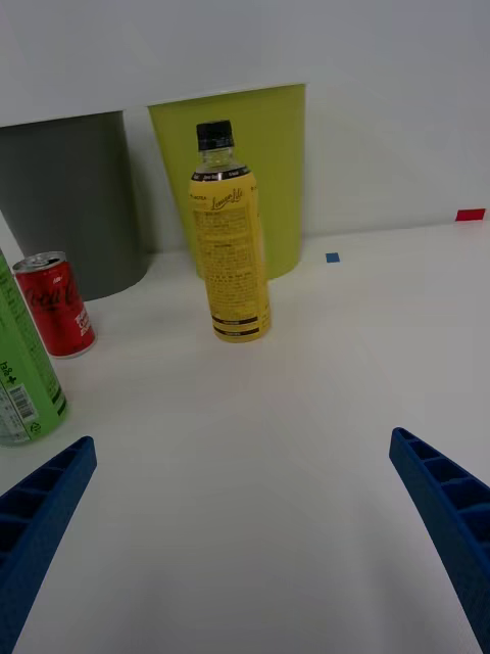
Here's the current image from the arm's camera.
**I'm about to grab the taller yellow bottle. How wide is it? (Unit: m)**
0.061 meters

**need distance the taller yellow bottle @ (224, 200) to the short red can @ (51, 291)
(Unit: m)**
0.195 meters

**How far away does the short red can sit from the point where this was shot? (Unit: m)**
0.394 meters

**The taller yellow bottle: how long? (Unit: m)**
0.204 meters

